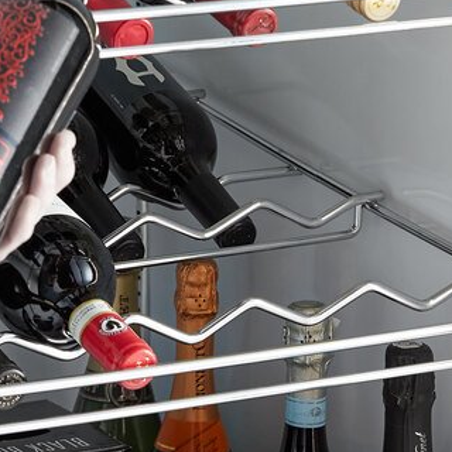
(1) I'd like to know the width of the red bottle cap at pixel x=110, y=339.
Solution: 0.03 meters
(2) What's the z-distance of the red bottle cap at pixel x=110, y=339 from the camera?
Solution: 1.26 meters
